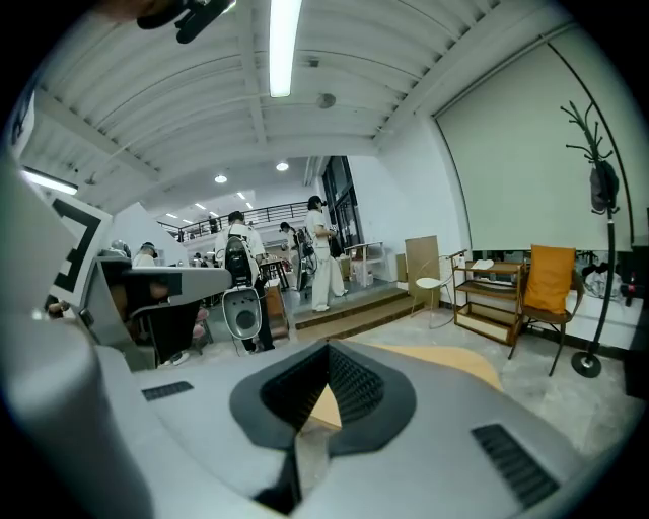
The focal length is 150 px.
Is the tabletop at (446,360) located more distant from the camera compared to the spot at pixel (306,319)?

No.

